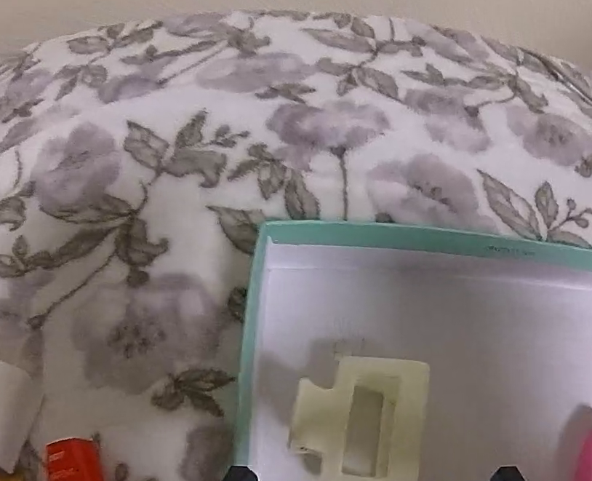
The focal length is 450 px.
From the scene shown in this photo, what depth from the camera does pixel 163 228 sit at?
0.226m

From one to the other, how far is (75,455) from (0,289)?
0.383ft

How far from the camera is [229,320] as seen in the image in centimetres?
19.8

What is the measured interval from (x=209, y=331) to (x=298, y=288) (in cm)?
4.5

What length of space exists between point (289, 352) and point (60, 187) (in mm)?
177

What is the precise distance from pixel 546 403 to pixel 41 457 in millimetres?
235

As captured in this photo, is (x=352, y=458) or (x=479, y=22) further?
(x=479, y=22)

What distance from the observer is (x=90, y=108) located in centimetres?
28.9

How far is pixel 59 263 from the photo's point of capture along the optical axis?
218 mm

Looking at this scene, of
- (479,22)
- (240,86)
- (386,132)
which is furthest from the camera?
(479,22)

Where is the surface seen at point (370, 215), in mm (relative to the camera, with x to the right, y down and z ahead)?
(37, -13, 227)

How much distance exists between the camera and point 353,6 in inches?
13.85

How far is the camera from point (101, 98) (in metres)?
0.293

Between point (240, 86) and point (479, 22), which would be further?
point (479, 22)

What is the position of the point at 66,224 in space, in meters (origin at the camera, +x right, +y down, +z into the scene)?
(-0.130, -0.016, 0.232)

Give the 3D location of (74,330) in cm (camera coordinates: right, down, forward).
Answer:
(-10.9, 3.7, 19.7)

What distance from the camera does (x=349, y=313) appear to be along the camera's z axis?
0.195 meters

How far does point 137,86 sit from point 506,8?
0.308 m

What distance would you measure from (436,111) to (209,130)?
14.2cm

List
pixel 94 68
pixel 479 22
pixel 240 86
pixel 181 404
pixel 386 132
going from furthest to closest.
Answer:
pixel 479 22
pixel 94 68
pixel 240 86
pixel 386 132
pixel 181 404

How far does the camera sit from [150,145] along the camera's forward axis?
259mm

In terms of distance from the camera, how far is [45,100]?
30.4 centimetres

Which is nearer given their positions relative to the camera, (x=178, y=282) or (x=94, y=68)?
(x=178, y=282)
